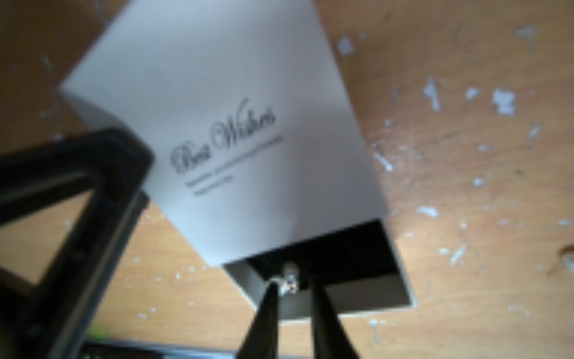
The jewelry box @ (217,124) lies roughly 3.1 inches from the fingertips.
